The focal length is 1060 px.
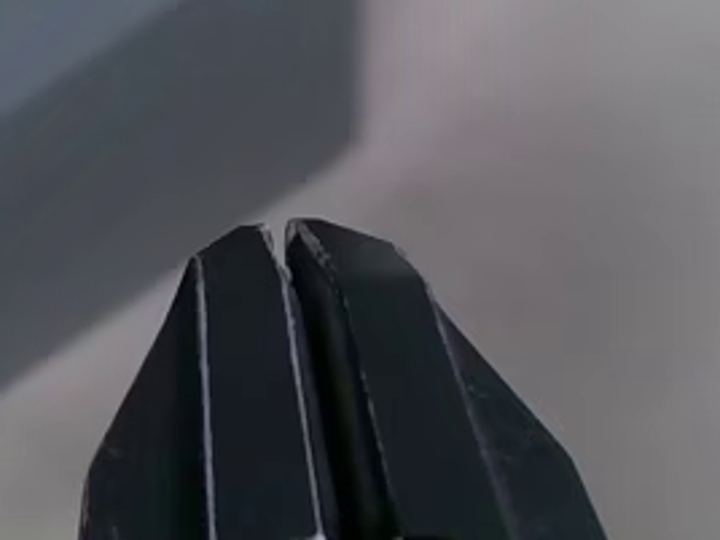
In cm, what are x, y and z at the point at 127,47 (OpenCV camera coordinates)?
(-2.4, -2.3, 10.5)

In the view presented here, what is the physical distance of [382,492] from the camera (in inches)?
2.56

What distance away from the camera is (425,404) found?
71mm

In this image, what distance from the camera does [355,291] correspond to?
0.279 ft

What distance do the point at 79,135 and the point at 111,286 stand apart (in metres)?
0.034

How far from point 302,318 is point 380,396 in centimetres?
1.7

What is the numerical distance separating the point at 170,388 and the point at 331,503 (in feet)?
0.049

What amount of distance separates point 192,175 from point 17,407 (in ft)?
0.137

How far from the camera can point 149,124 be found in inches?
4.74

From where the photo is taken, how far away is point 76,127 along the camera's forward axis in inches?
4.43

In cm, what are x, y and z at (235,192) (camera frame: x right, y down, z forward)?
(-1.7, -1.1, 14.4)

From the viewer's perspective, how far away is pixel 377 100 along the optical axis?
159 millimetres

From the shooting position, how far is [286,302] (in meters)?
0.086

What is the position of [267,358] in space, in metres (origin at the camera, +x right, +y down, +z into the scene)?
(-0.007, 0.006, 0.075)

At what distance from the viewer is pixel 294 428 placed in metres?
0.068

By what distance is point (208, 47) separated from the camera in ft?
0.381
